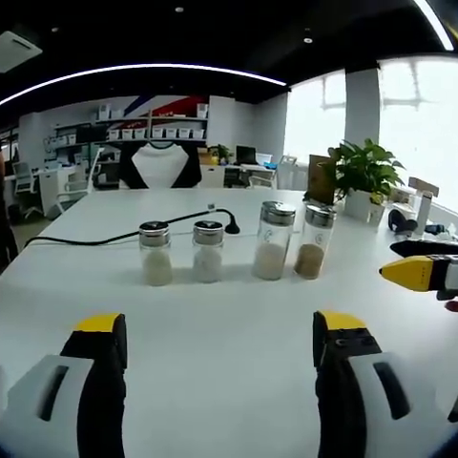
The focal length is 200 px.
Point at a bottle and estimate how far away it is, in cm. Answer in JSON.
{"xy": [277, 218], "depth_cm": 28.5}
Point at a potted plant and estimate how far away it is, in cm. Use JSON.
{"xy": [364, 172], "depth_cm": 67.1}
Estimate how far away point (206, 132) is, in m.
4.592
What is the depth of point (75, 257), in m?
0.322
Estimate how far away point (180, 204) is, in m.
0.723
